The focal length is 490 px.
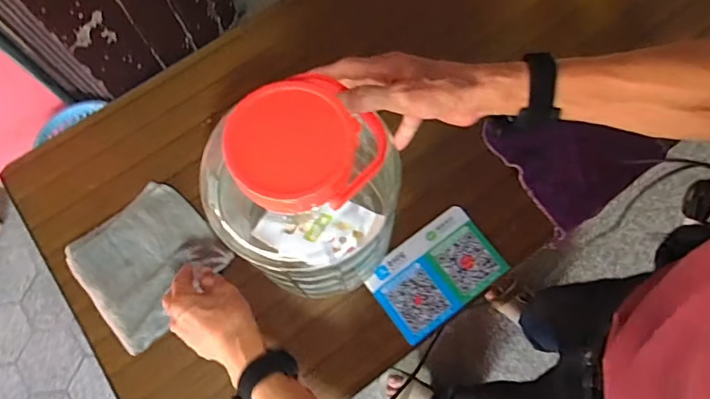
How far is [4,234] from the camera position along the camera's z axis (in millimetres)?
1453

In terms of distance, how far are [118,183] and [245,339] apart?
0.413 metres

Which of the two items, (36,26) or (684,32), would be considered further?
(36,26)

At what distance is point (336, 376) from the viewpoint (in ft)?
2.171

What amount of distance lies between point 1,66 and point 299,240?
95.7 centimetres

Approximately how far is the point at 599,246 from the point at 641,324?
1120 millimetres

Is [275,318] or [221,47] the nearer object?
[275,318]

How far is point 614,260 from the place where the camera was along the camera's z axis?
1.417 meters

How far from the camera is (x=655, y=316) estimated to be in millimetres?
397

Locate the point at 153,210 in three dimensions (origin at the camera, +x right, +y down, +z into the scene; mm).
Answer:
(-294, 16, 711)

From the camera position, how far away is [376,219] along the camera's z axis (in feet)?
2.219

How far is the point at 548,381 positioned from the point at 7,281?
1.507 meters

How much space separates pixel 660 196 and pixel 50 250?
1.508 m

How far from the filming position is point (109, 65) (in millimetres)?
1199

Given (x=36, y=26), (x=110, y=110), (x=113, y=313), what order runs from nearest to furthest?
(x=113, y=313), (x=110, y=110), (x=36, y=26)

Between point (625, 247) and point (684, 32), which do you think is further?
point (625, 247)

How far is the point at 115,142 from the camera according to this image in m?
0.762

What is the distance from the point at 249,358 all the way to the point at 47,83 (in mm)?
1134

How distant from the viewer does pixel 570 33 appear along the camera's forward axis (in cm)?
86.3

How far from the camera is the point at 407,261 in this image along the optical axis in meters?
0.697

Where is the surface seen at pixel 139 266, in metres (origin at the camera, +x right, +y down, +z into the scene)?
(-0.299, 0.093, 0.677)

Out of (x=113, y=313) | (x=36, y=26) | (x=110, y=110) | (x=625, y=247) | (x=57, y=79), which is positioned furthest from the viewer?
(x=625, y=247)

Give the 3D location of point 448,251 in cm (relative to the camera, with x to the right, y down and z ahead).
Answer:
(13.4, 7.5, 69.8)
